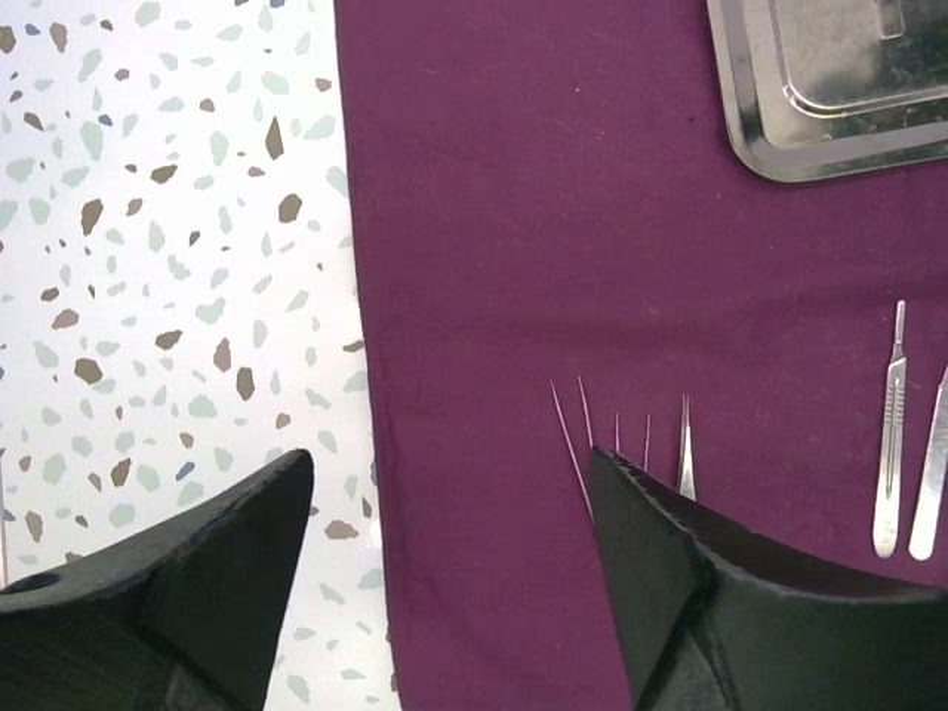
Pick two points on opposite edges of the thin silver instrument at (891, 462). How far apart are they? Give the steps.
True size: about 13.3 cm
Edge pixels: (883, 557), (905, 308)
Size in the image = sqrt((905 - 883)^2 + (557 - 308)^2) = 250 px
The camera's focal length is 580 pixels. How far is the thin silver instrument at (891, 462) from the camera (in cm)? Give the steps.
Distance = focal length * true size / size in the image = 580 * 13.3 / 250 = 30.9 cm
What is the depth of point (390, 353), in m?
0.343
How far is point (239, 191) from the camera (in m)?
0.361
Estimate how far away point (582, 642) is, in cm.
32.5
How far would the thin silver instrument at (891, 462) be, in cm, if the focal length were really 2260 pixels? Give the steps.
Distance = focal length * true size / size in the image = 2260 * 13.3 / 250 = 120.2 cm
